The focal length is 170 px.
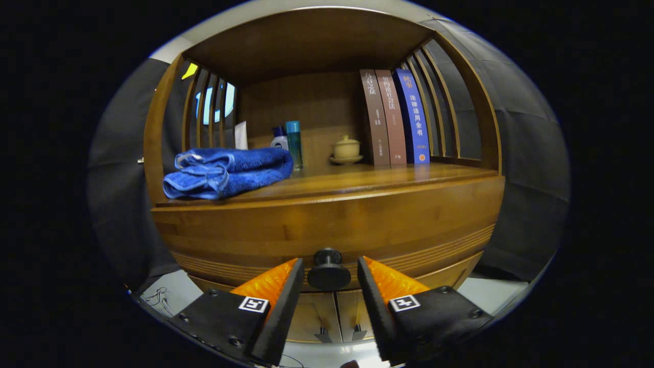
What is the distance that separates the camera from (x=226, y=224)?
14.1 centimetres

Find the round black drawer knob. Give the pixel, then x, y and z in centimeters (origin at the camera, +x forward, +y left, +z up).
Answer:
(327, 270), at (11.6, 0.2, -7.1)

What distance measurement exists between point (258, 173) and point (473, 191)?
27.0 centimetres

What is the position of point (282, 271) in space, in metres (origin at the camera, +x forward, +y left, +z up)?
(0.115, 0.038, -0.073)

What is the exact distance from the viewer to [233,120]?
410mm

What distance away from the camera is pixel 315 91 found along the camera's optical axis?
435 mm

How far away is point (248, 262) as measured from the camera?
0.153 m

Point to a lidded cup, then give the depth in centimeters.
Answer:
[346, 150], 39.1 centimeters

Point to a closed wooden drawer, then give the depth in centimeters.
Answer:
(327, 230), 14.5 centimeters

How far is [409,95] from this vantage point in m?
0.279

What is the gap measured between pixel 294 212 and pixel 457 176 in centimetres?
18.6

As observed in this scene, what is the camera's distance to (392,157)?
1.100 feet

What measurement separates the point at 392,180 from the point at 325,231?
9.1 cm

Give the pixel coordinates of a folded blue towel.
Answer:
(225, 171)

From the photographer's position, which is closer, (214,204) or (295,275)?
(295,275)

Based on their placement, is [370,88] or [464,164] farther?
[370,88]

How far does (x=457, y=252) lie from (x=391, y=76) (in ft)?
1.362

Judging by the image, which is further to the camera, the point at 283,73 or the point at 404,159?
the point at 283,73

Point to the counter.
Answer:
[388, 176]

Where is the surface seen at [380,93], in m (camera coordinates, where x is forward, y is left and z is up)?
(0.297, -0.109, 0.246)

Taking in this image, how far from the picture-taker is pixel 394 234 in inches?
5.86

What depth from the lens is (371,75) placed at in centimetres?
28.5
